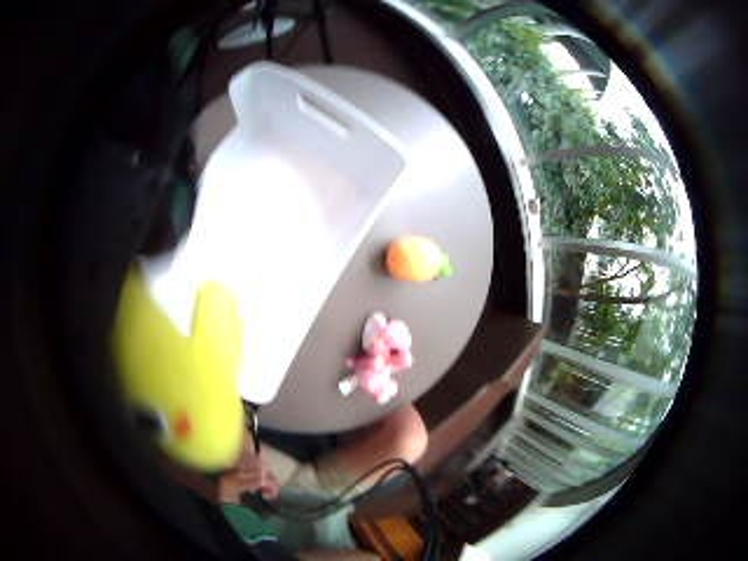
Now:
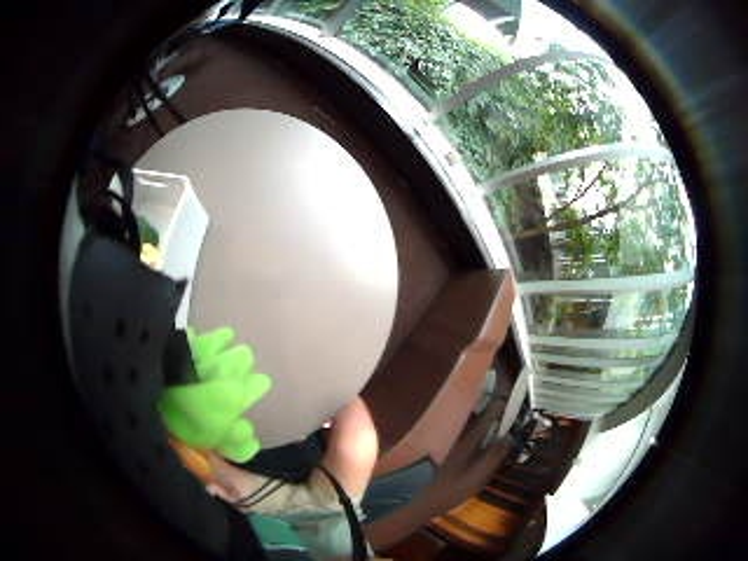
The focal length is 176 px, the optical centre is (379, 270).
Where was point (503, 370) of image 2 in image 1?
[493, 412]
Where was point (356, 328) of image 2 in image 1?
[440, 347]
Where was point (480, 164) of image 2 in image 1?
[553, 219]
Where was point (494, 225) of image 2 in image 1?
[543, 279]
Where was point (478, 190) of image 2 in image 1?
[542, 242]
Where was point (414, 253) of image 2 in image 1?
hidden
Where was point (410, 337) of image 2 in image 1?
hidden
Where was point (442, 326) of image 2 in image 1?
[473, 356]
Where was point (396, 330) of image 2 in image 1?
hidden
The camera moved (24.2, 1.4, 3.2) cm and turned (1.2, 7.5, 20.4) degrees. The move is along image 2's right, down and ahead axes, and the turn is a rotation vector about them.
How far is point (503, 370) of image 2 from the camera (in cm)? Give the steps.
Same point in image 1: (493, 412)
Lens distortion: too large to triangulate
Estimated depth: about 216.1 cm
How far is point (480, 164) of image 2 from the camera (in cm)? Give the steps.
Same point in image 1: (553, 219)
Lens distortion: too large to triangulate
Estimated depth: about 116.3 cm
